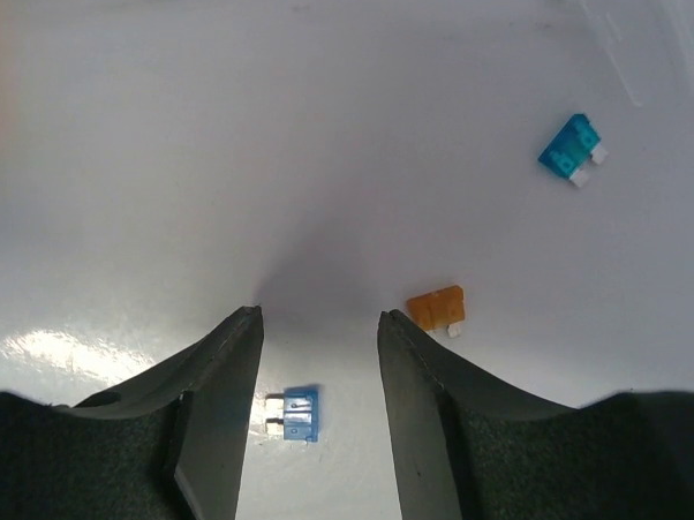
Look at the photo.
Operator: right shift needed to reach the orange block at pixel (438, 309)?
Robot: yes
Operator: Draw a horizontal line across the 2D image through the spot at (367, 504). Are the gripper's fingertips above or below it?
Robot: above
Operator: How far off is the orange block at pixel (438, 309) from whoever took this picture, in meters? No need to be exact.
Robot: 0.16
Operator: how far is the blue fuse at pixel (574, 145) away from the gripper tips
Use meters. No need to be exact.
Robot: 0.11
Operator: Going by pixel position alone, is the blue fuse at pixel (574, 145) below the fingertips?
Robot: no
